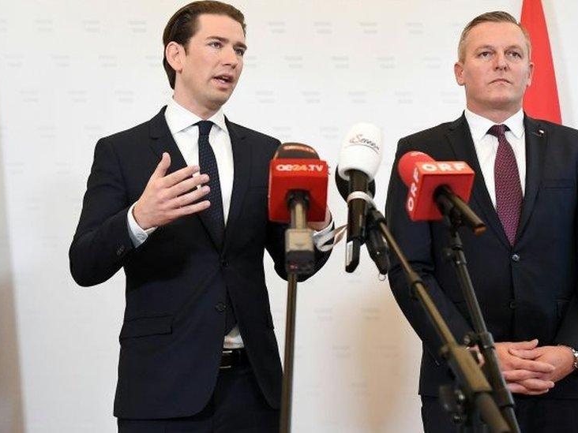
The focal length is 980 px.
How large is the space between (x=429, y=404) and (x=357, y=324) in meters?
1.18

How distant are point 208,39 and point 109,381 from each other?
1.56m

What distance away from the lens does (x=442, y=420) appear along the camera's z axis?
2543mm

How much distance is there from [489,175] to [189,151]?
83cm

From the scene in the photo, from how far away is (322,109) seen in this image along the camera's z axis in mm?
3820

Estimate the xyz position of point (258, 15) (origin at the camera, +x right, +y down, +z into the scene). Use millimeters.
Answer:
(-120, -796, 3857)

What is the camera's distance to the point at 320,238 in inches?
88.9

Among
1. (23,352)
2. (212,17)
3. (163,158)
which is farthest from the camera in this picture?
(23,352)

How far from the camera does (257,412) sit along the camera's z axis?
94.2 inches

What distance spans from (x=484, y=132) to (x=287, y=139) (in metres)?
1.17

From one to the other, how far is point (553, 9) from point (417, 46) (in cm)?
57

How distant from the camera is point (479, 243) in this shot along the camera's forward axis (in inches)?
103

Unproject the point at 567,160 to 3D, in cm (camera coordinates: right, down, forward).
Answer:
(77, -16, 271)

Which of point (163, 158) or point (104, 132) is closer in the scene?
point (163, 158)

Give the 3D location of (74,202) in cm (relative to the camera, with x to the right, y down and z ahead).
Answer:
(-82, -5, 374)

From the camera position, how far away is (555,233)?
262 centimetres

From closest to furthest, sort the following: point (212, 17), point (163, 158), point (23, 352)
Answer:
point (163, 158) < point (212, 17) < point (23, 352)

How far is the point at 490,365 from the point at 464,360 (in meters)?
0.17

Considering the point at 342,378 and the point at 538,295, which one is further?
the point at 342,378

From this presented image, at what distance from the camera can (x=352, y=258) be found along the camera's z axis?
178 centimetres

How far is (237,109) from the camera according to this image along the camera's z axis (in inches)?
150

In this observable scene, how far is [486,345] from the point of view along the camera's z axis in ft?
5.59

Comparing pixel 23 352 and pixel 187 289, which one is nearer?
pixel 187 289
